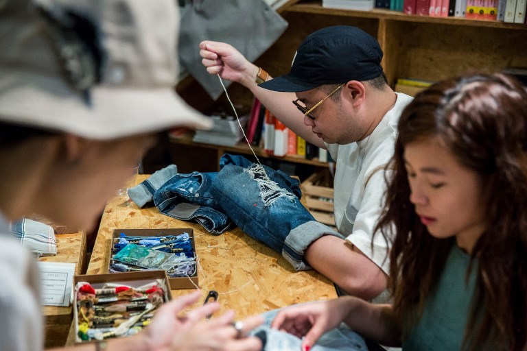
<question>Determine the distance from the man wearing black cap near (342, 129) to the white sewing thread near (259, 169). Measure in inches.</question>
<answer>8.5 in</answer>
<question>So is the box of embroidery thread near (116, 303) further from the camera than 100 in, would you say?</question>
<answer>No</answer>
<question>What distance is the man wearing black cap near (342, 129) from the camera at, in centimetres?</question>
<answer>216.9 cm</answer>
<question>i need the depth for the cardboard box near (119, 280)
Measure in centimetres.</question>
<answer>183.2 cm</answer>
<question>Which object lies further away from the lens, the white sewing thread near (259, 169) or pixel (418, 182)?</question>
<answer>The white sewing thread near (259, 169)</answer>
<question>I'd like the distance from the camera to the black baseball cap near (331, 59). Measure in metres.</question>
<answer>2.113 m</answer>
